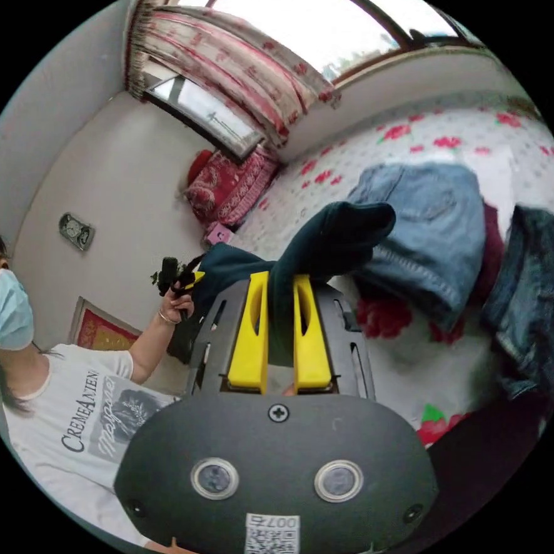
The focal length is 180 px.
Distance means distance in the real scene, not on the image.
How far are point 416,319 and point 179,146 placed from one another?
236.1 centimetres

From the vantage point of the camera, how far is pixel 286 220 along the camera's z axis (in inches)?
38.70

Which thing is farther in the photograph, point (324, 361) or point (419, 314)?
point (419, 314)

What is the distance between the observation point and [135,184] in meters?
1.33

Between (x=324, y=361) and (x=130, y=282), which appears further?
(x=130, y=282)

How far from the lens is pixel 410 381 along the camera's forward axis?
0.24 m

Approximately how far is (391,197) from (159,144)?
224.0 centimetres

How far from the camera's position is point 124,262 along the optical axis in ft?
4.80

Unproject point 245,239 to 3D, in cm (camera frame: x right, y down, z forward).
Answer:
(-24.4, -28.8, 132.8)

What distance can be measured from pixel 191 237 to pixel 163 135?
1261mm

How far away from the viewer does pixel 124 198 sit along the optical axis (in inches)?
51.58

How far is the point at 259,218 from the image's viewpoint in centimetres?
136.4

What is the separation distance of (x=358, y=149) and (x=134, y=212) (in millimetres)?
2070

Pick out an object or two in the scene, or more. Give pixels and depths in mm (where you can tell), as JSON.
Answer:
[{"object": "green long sleeve", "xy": [340, 234]}, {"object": "red pillow", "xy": [227, 184], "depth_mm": 1514}]

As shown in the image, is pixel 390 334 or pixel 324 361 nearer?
pixel 324 361

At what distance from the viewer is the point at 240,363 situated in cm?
6.4

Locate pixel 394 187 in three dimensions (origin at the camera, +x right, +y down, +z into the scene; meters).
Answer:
(0.235, -0.177, 0.279)

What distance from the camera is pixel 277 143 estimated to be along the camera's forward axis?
4.670 ft
